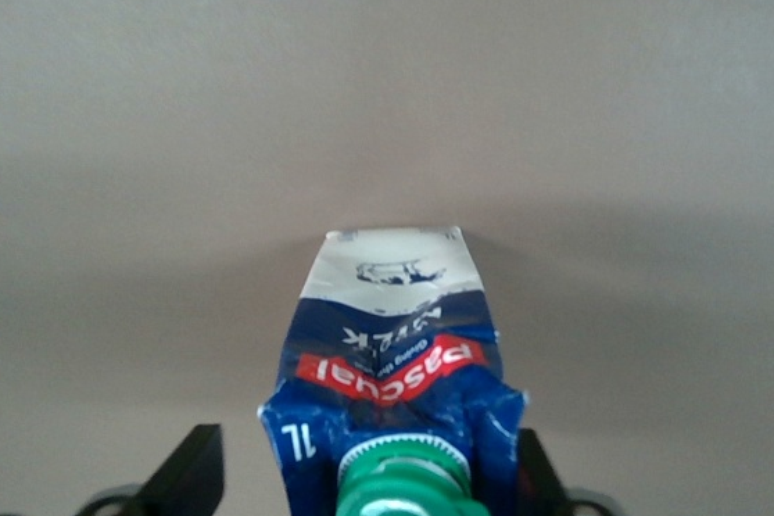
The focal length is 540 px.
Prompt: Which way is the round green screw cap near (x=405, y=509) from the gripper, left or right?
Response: right

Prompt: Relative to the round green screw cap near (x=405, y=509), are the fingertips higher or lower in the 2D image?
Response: higher

